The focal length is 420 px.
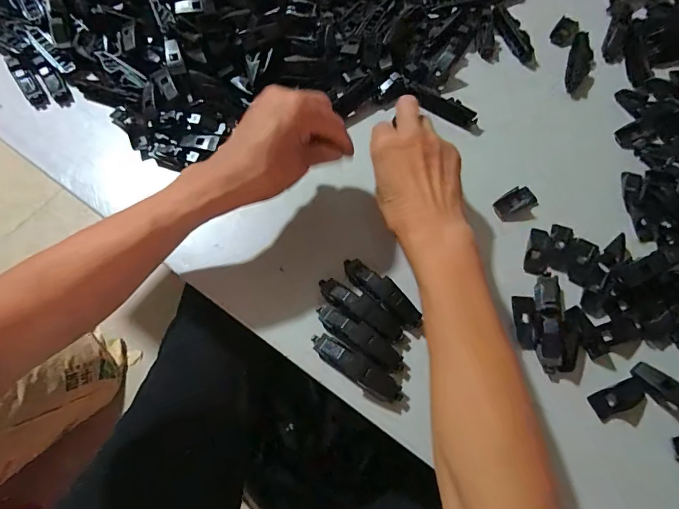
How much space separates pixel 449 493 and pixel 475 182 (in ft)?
0.881

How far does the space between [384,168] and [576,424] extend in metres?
0.245

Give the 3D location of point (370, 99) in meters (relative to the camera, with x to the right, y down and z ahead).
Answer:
(0.033, -0.162, 0.439)

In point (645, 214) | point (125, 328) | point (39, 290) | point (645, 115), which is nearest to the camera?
point (39, 290)

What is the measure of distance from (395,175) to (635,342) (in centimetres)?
24.1

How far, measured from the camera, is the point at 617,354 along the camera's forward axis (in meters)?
0.341

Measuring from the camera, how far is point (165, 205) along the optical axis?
0.301m

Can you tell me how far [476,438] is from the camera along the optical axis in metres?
0.246

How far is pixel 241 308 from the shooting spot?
1.364 ft

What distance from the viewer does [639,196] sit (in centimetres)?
38.8

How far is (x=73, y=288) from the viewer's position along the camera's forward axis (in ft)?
0.961

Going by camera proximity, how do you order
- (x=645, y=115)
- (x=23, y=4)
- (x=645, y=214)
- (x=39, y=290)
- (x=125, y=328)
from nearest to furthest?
(x=39, y=290), (x=645, y=214), (x=645, y=115), (x=23, y=4), (x=125, y=328)

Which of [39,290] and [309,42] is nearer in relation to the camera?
[39,290]

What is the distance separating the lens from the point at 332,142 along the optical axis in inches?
13.39

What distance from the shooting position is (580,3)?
1.619ft

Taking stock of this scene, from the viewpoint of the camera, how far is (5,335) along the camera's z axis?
0.922ft

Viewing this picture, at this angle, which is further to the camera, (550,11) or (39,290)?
(550,11)

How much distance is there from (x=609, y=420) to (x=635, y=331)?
0.256ft

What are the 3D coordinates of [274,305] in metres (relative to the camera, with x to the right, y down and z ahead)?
(-0.066, 0.052, 0.425)

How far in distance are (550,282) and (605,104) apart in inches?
8.69

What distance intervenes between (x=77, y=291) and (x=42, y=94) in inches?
11.20

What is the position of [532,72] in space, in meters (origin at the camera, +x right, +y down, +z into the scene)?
(0.209, -0.198, 0.456)

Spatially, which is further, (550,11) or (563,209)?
(550,11)
